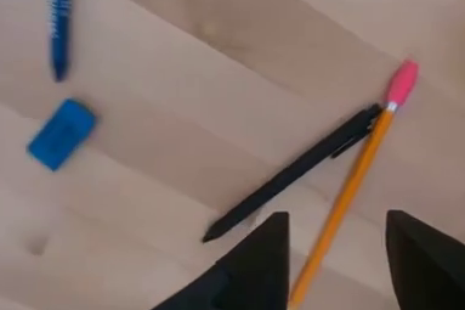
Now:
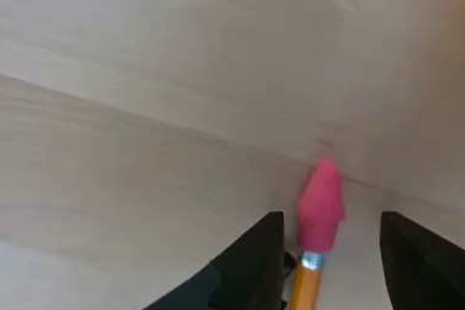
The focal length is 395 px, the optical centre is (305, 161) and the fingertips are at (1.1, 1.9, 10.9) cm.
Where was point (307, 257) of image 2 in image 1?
[391, 104]
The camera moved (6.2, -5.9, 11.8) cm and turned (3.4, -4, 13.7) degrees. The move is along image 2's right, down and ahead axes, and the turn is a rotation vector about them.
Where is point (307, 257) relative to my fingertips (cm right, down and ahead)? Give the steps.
In image 1: (391, 104)
Lens distortion: small
Without the rotation = (391, 104) rotated by (-3.4, 4, -13.7) degrees = (406, 105)
Parallax in y = 105 − 257 = -152 px
Pixels from centre = 105 − 161 = -56 px
Depth = (focal length × move down − pixels from centre × move ahead) / parallax = (395 × (-5.9) − (-56) × 11.8) / (-152) = (-2330.5 − (-660.8)) / (-152) = -1669.7 / (-152) = 11.0 cm
Right of the camera = (x − centre x) × depth / focal length = (307 − 305) × 11.0 / 395 = 0.1 cm
Down from the camera = (y − centre y) × depth / focal length = (257 − 161) × 11.0 / 395 = 2.7 cm
Offset = (right, down, depth) − fingertips = (0.1, 2.7, 11.0) − (1.1, 1.9, 10.9) = (-1.0, 0.8, 0.1) cm
Between the fingers? yes
